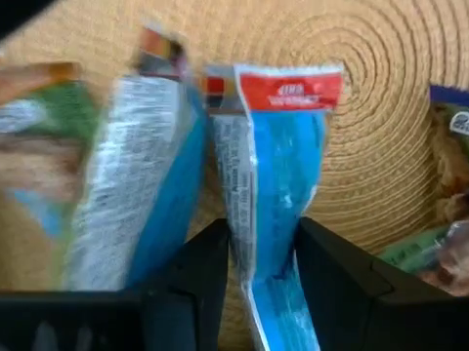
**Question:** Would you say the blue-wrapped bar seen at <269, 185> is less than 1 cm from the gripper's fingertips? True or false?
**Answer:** false

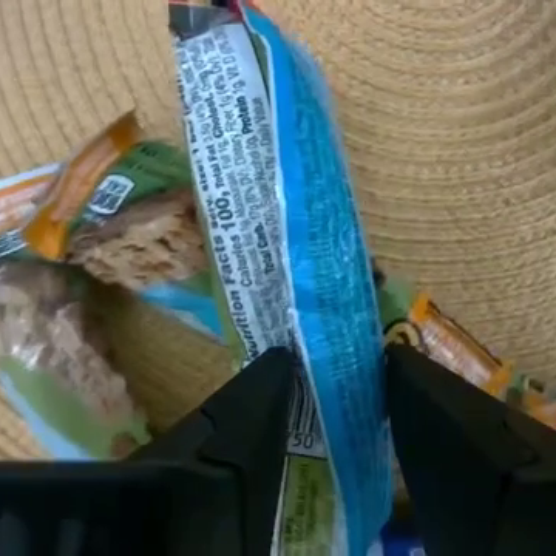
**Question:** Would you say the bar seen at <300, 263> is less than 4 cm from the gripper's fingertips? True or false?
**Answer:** true

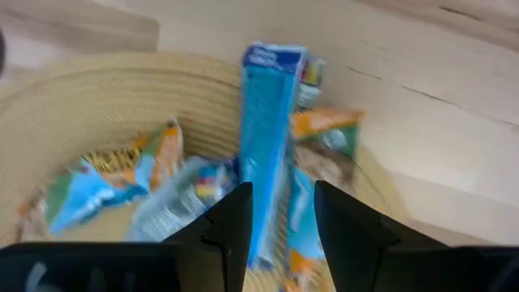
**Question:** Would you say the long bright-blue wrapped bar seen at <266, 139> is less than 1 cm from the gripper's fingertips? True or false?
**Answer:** false

